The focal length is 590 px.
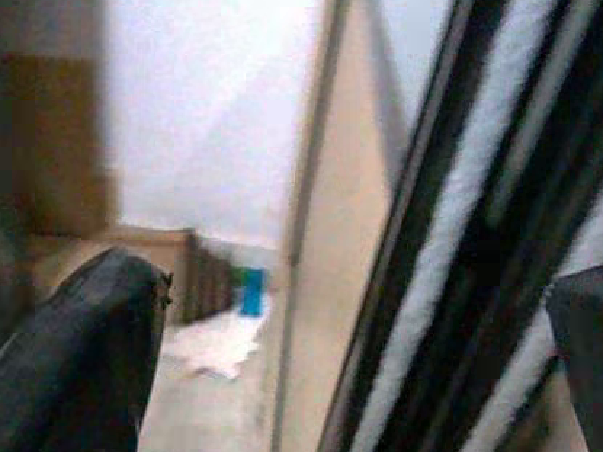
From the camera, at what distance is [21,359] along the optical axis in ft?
0.211

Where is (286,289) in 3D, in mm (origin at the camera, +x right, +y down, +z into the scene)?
(-30, 132, 1206)

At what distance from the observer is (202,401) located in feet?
3.361

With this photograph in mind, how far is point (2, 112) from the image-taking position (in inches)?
35.50

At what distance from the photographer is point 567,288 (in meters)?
0.096

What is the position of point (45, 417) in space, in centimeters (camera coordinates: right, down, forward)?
(-2.6, 1.9, 5.9)

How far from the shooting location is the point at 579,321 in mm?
91

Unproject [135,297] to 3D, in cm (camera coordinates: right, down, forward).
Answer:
(-2.3, 1.0, 8.3)

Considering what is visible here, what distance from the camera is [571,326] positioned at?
94 mm

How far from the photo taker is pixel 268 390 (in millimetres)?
1015

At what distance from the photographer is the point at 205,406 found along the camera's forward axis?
101.7cm

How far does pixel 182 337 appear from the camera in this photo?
3.716ft
